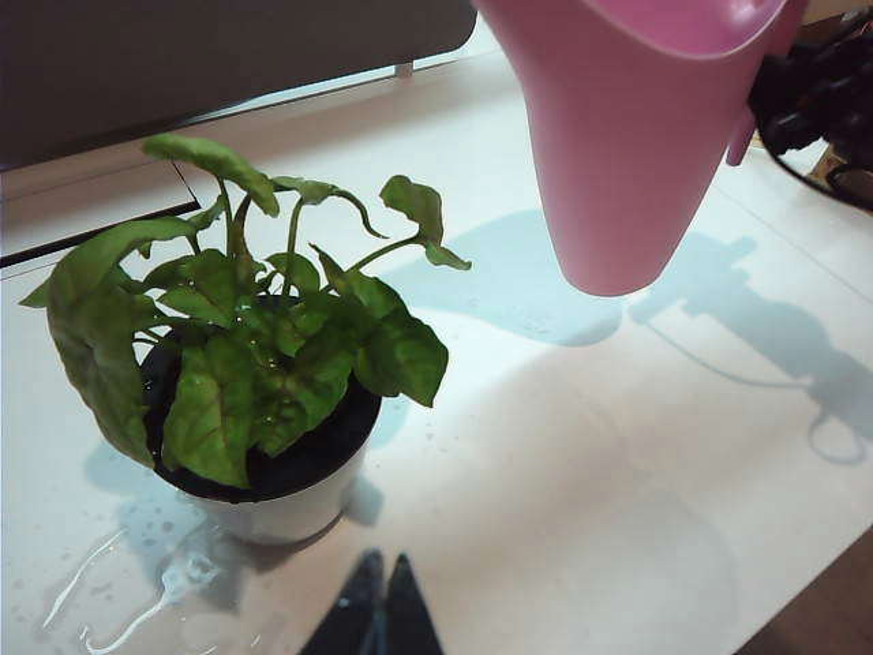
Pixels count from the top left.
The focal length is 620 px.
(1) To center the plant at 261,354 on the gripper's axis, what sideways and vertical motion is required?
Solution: 7.2cm left / 5.8cm down
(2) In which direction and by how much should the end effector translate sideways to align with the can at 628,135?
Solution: 11.3cm right
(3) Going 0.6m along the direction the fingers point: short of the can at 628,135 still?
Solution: nope
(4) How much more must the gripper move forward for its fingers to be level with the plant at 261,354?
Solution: about 16.0cm
